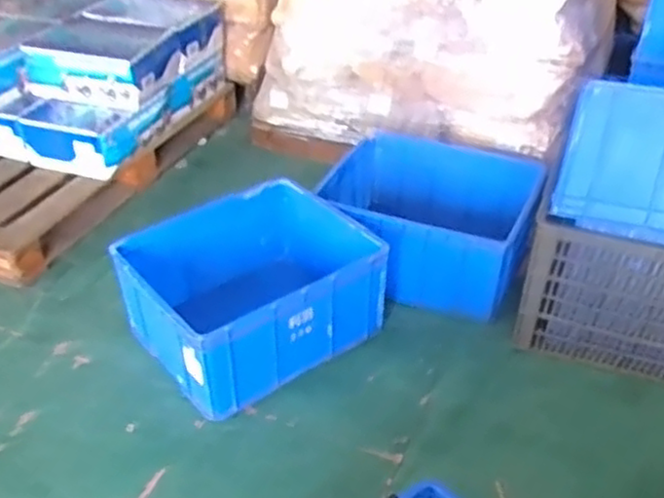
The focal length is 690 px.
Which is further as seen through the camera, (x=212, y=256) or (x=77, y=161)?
(x=77, y=161)

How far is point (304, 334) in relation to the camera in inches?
69.82

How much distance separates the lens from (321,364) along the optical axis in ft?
6.085

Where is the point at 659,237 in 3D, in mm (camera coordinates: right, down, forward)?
(735, -20, 1605)

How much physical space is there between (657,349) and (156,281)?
1.337m

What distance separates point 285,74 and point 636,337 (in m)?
1.577

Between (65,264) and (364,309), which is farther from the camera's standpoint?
(65,264)

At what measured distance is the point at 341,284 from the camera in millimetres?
1770

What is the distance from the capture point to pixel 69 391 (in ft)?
5.871

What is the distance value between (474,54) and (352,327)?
3.439 feet

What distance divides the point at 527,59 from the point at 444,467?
4.423 ft

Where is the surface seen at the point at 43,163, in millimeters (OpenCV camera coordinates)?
(-1092, -315, 2634)

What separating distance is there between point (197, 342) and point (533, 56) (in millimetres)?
1438

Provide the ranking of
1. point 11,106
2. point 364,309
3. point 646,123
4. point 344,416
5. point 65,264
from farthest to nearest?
point 11,106, point 65,264, point 364,309, point 344,416, point 646,123

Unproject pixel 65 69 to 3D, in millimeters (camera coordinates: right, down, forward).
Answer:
(-951, -627, 2524)

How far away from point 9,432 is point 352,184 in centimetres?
126.1

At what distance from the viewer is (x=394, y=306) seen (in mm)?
2066

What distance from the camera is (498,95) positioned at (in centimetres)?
240.9

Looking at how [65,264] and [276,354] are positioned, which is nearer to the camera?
[276,354]

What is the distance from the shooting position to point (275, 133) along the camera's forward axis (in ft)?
9.373

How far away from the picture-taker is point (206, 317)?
2093 mm

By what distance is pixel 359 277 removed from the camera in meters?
1.806

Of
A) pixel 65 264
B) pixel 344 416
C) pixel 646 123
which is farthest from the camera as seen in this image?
pixel 65 264
